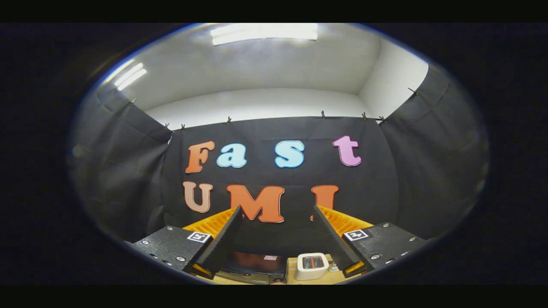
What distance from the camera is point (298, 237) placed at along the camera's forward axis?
2.278 feet

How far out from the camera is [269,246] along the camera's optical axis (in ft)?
2.251

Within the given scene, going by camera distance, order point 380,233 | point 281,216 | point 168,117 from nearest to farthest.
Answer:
point 380,233, point 281,216, point 168,117

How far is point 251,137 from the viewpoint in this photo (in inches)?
39.09

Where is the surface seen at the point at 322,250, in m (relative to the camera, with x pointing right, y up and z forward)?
(0.273, -0.629, 0.637)

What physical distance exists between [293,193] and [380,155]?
746 millimetres

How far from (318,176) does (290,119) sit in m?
0.532

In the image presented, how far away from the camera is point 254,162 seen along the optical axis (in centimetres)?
91.2

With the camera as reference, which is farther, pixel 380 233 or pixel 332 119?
pixel 332 119

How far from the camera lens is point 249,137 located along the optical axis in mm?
993

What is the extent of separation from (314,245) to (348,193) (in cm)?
42.7

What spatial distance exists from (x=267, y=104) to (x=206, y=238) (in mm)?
1868

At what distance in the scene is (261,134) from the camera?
3.253 ft

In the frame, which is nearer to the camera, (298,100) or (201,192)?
(201,192)

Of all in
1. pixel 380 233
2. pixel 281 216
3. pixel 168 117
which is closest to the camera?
pixel 380 233

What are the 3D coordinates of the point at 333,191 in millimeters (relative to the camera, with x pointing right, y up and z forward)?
(345, -223, 789)

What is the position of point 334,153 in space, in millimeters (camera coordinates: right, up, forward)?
(382, 45, 887)

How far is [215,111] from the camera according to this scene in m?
1.685

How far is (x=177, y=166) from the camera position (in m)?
0.976

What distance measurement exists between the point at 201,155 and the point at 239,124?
418 millimetres

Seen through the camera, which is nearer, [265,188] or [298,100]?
[265,188]

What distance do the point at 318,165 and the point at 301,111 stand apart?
3.555 feet

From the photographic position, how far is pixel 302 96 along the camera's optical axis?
1751mm
